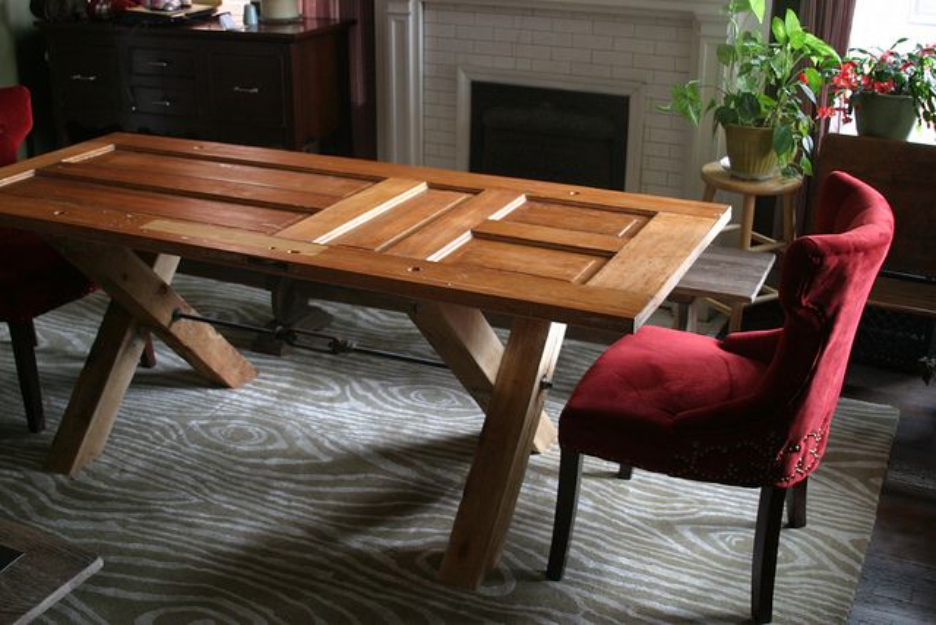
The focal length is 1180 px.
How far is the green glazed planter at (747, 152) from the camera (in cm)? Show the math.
Endpoints: (751, 126), (751, 181)
Real span ≈ 17.4 cm
Apparent span = 181 - 126 = 55 px
Depth = focal length · real span / apparent span = 1180 · 17.4 / 55 = 373.3 cm
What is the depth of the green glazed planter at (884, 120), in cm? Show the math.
Endpoints: (854, 115), (916, 115)
Real span ≈ 18.9 cm
Apparent span = 916 - 854 = 62 px
Depth = focal length · real span / apparent span = 1180 · 18.9 / 62 = 359.7 cm
